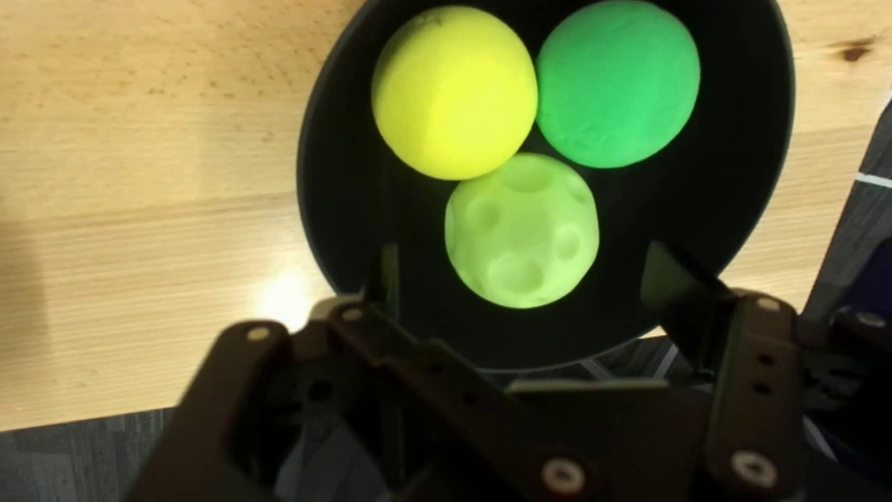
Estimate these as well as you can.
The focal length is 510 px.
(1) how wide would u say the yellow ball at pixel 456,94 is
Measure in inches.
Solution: approx. 2.3 inches
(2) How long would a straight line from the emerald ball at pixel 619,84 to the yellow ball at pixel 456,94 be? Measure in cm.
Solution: approx. 5.5 centimeters
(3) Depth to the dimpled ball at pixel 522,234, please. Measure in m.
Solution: approx. 0.190 meters
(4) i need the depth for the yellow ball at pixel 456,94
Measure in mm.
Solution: approx. 167 millimeters
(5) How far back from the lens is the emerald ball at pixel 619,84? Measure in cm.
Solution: approx. 17.2 centimeters
